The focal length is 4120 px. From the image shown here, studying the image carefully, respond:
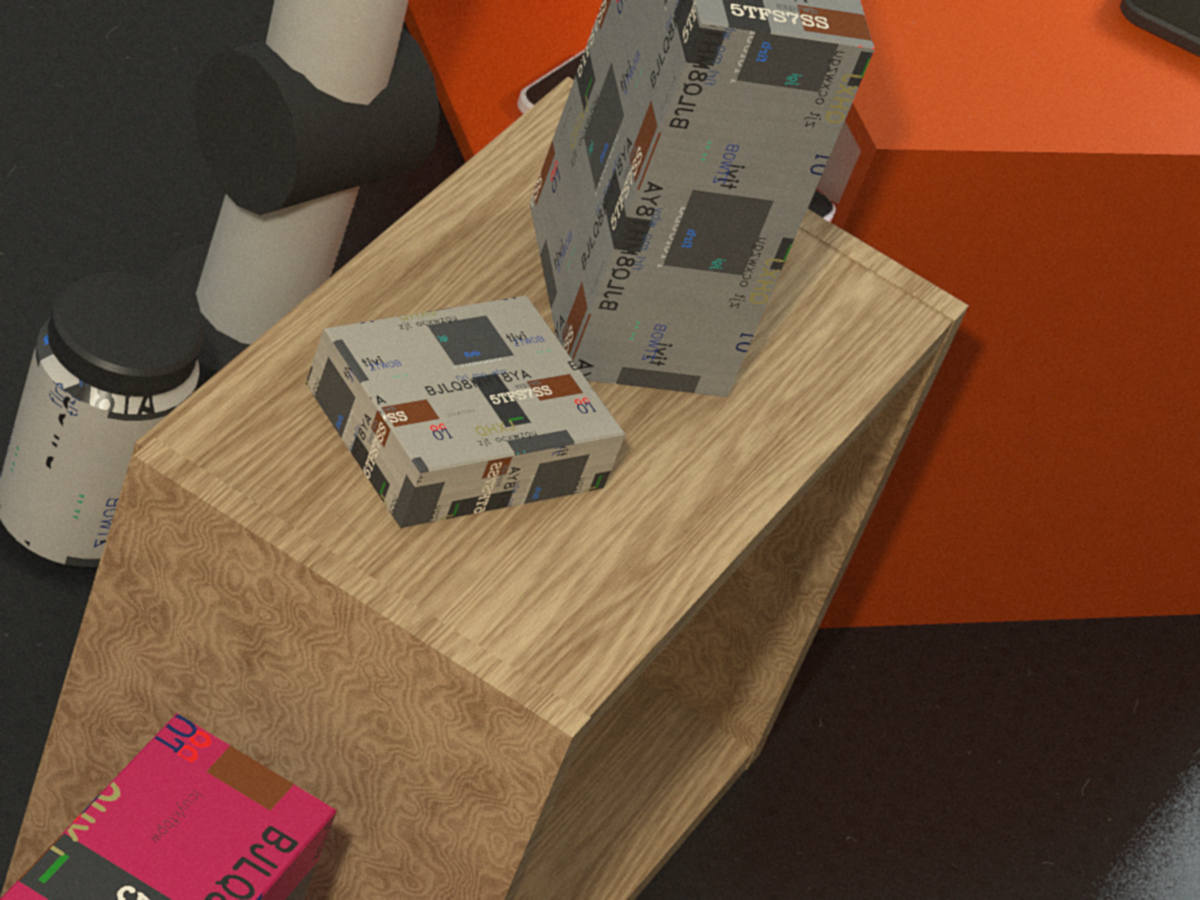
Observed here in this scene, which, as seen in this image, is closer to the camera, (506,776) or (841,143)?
(506,776)

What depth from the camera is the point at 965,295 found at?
1648 millimetres

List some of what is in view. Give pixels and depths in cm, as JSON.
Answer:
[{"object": "jar", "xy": [93, 408], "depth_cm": 160.8}]

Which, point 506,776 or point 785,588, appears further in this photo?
point 785,588

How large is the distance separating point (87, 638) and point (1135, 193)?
0.479m

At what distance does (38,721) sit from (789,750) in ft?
1.044

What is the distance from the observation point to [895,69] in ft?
5.292

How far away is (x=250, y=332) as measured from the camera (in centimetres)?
174.4

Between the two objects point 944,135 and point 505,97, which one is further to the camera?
point 505,97

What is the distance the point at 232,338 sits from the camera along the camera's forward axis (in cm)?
174.8

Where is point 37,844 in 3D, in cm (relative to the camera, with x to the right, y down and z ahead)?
(-20.2, 14.2, 147.6)

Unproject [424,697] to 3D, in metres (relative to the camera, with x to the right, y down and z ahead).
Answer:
(-0.057, 0.081, 1.343)

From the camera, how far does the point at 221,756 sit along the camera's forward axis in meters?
1.326

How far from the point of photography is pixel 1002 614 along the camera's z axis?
1.810m

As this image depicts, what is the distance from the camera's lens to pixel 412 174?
75.65 inches

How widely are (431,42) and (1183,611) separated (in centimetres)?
45.7

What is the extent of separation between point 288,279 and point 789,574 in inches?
10.02

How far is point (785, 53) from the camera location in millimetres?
1357
